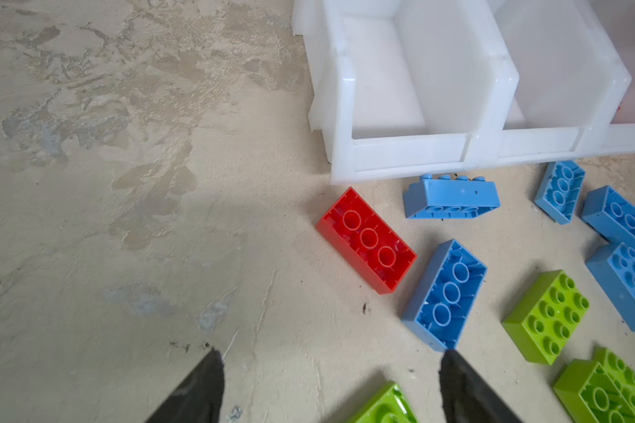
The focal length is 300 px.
If a tool sweeps the blue lego at (443, 298) rightward in the camera image, does the blue lego at (443, 298) get closer to the light blue brick at (622, 274)? Return JSON.
=> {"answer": "yes"}
For an observer opposite the camera and looking at it, does the light blue brick at (622, 274) appear to the left of the red lego at (356, 230)? Return JSON.
=> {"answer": "yes"}
If I push the blue lego at (443, 298) from its left side, will it move toward the centre or away from the centre of the photo? Return JSON.
=> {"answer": "away from the centre"}
Would the blue lego at (443, 298) have a smaller row number than the red lego at (356, 230) in an image array where row 0 is the top? Return JSON.
=> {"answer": "no"}
